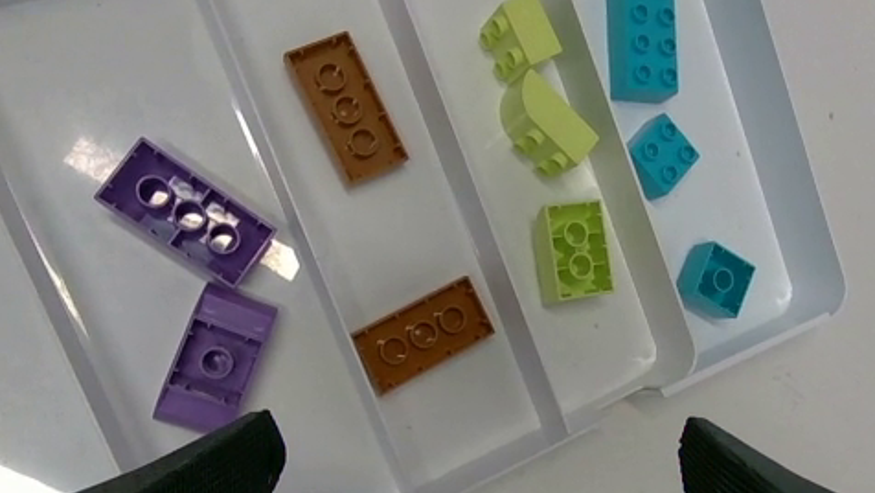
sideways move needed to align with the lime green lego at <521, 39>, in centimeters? right: 1.0 centimetres
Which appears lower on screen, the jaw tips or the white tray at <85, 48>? the jaw tips
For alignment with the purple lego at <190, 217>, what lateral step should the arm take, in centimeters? left: 12.7 centimetres
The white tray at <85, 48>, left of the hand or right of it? left
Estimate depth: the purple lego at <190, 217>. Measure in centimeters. 29.7 centimetres
